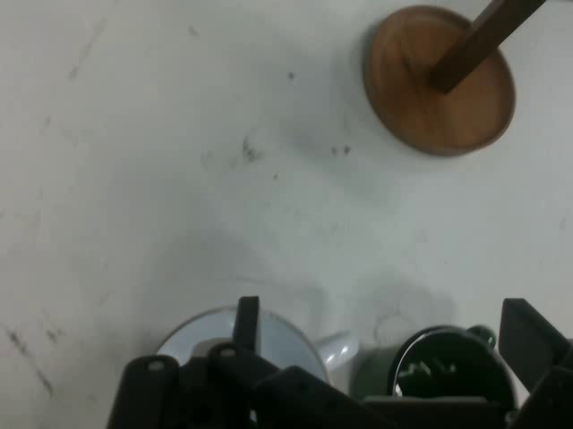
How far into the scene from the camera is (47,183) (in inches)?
15.01

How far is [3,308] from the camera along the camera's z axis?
1.144 ft

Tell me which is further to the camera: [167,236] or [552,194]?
[552,194]

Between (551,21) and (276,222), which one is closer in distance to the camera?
(276,222)

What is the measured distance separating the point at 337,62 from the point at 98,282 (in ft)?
0.918

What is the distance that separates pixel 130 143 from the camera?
408 mm

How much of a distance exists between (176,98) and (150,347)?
0.193m

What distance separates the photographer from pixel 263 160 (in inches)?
17.17

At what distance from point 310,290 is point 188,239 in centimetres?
10.0

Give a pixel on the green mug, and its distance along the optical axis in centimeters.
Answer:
(448, 371), 35.9 centimeters

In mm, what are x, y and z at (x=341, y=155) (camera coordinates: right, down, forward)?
(46, -49, 459)

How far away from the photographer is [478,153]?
50.3 centimetres

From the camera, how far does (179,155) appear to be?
41.7 cm

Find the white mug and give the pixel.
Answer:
(286, 344)

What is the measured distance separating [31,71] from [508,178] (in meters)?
0.412

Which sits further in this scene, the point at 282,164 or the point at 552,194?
the point at 552,194

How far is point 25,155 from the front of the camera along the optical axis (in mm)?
383

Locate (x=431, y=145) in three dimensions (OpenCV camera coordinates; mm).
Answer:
(127, -61, 479)

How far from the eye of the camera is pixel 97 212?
385 millimetres
